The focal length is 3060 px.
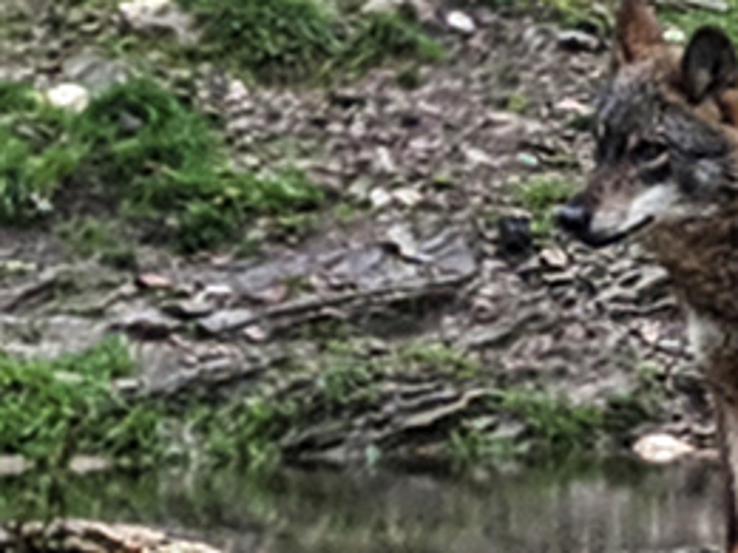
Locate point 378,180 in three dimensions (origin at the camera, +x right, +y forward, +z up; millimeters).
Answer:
(50, 15480, 487)

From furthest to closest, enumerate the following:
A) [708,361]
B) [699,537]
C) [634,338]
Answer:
[634,338] → [699,537] → [708,361]

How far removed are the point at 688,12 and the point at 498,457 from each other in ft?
14.2

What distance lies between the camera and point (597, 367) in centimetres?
1408

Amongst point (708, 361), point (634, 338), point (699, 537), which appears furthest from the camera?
point (634, 338)

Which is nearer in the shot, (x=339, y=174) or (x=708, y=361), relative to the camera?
(x=708, y=361)

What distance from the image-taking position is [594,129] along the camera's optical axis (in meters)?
7.78

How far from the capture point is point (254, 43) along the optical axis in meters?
16.4

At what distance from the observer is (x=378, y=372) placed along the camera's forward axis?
45.7ft

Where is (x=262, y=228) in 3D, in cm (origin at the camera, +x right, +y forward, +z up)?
(-52, 1502, 24)

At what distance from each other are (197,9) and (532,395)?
3.71m

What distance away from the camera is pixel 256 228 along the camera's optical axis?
15.0 meters

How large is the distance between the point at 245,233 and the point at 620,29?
7178 millimetres

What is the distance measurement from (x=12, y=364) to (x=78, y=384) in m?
0.32

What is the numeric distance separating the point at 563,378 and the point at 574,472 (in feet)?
3.19

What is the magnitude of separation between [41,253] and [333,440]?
205cm

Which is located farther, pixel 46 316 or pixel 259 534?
pixel 46 316

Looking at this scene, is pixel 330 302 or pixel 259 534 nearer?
pixel 259 534

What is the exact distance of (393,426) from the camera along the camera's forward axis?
13.7m

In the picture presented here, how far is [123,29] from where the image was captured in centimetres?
1644

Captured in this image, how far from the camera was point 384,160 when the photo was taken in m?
15.6

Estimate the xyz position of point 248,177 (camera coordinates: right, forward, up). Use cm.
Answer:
(-60, 1526, 49)

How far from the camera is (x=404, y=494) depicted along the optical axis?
41.5 feet
